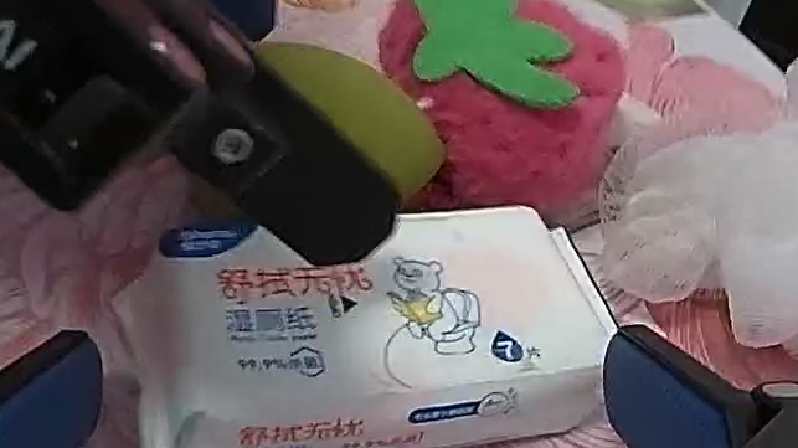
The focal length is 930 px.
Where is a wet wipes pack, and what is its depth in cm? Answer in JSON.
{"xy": [477, 328], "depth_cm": 15.9}
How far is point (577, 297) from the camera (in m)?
0.169
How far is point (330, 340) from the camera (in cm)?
15.2
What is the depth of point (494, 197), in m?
0.198
